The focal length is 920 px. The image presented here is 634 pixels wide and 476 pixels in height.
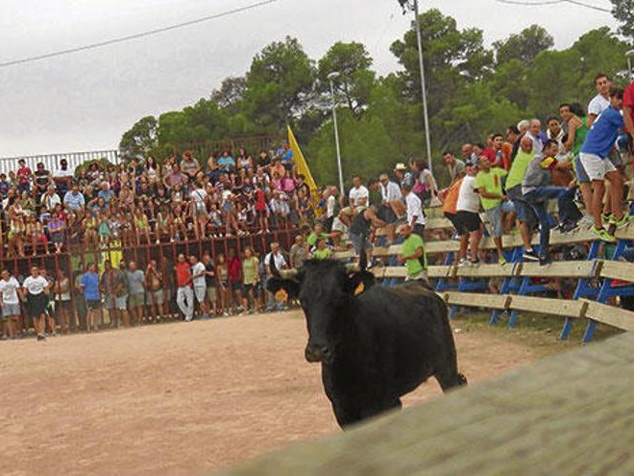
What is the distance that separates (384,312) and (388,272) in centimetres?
1411

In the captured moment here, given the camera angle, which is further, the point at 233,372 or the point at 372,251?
the point at 372,251

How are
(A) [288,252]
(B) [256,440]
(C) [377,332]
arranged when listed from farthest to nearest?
(A) [288,252] > (B) [256,440] > (C) [377,332]

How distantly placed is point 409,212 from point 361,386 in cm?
1158

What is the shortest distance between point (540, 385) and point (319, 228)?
21.1m

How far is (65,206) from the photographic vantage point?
100 ft

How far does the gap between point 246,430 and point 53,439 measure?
6.95 feet

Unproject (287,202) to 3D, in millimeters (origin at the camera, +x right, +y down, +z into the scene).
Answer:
(-970, -1177, 30363)

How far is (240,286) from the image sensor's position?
28.7 meters

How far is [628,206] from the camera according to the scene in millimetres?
12136

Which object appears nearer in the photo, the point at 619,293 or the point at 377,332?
the point at 377,332

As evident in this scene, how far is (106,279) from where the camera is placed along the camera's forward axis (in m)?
28.2

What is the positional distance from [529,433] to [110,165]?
3529 cm

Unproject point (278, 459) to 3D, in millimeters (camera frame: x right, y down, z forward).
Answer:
(-30, 170, 705)

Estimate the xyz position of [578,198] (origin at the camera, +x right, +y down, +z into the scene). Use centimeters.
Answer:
(389, -59, 1362)

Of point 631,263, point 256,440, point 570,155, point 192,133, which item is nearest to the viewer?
point 256,440

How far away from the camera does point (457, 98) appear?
204 feet

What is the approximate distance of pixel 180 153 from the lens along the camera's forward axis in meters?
47.4

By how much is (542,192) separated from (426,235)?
6923mm

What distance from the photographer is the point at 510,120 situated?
61.5m

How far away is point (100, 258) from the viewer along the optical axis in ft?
97.5

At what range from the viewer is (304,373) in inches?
503

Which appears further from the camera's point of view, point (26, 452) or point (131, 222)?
point (131, 222)
